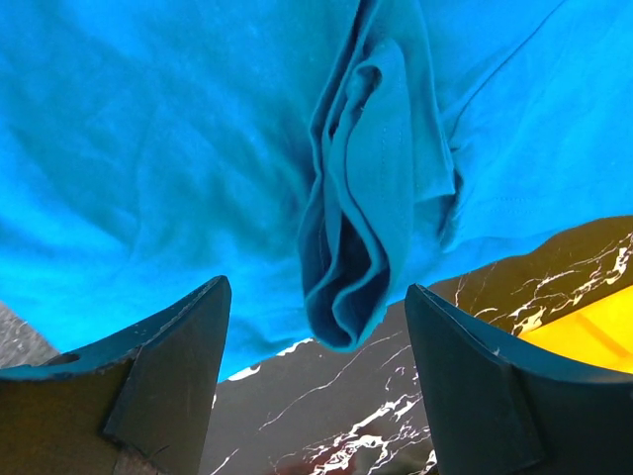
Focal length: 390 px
### What's the range from the camera to the teal-blue soft cloth t-shirt located at [149, 148]? Give it in millimeters.
Around 132 millimeters

### How far does pixel [401, 426] lie from the point of view of this shot? Give it in millimeters.
Around 297 millimeters

### How far away from the viewer does pixel [183, 437] sit? Give it in millimeters.
Around 100 millimeters

### When you look at this photo, can you tell me which of the two, pixel [488, 136] or pixel [449, 401], is positioned farther away from the camera that took it?
Pixel [488, 136]

### At what distance from the camera does pixel [215, 255] appear? Give it in millimeters.
Around 158 millimeters

### Find the depth of pixel [562, 358]. Give it in millimeters.
Around 78 millimeters

### Looking at this photo, what's the depth of pixel [341, 197]? Give it in millimeters.
Around 136 millimeters

### In three-dimensional space, how far apart are pixel [183, 437] and the teal-blue soft cloth t-shirt located at [149, 148]? Give it in millimeters.
Around 92 millimeters

